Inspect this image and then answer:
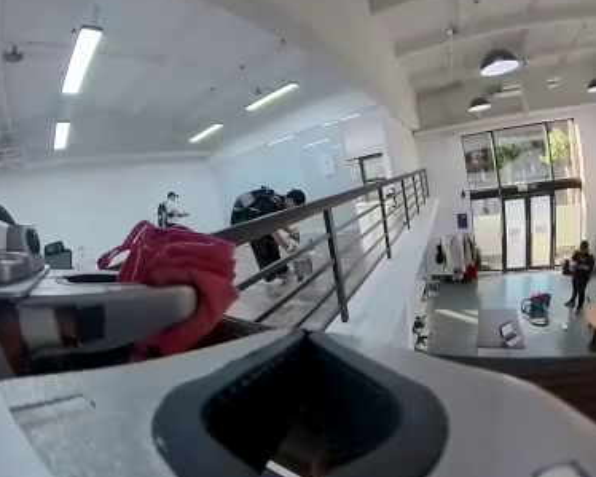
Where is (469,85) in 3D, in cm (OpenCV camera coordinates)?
(452.6, -394.7, 471.1)

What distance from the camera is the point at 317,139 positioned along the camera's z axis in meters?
4.730

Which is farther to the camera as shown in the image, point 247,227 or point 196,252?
point 247,227

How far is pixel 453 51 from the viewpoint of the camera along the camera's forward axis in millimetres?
3532

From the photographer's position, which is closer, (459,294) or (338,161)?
(338,161)

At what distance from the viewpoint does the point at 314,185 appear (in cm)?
503.1

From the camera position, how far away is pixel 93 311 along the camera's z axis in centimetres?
10.0

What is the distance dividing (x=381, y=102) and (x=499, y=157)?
486.4cm

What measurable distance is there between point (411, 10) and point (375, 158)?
4961 mm

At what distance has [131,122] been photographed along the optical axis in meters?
4.712

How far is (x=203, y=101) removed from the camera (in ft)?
15.789

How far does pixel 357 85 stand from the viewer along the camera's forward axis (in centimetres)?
228.5

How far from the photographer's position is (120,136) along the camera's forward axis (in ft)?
15.219

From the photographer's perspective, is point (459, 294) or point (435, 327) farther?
point (459, 294)

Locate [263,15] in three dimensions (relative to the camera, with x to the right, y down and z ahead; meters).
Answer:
(-0.206, -1.235, 1.010)

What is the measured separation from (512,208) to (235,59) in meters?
7.844

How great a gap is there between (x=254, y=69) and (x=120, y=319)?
5.170 meters
